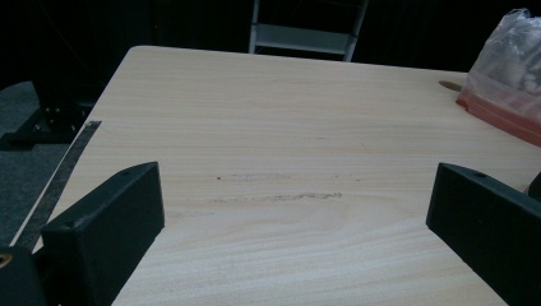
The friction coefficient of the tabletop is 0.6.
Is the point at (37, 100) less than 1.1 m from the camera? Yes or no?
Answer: No
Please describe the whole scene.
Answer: A pale wood-grain table fills most of the view, with a few dark marks on its surface. Two dark gripper fingers reach in from the left and right edges. The background is mostly black, with part of a grey metal frame standing behind the table.
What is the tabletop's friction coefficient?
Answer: The tabletop's friction coefficient is 0.6.
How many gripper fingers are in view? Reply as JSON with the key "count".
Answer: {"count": 2}
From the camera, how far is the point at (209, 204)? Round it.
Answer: About 0.21 m
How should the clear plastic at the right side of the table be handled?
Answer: Grip it gently so that the thin plastic doesn't tear or snag.
